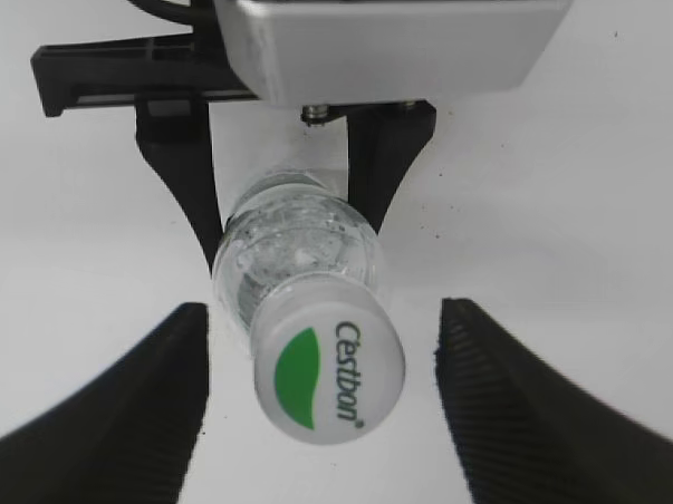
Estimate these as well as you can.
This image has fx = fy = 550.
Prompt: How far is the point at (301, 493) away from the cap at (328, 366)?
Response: 23.0 cm

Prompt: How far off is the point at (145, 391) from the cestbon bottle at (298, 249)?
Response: 7.8 cm

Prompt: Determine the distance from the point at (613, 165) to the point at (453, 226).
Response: 9.3 cm

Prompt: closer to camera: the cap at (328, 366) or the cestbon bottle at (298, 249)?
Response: the cap

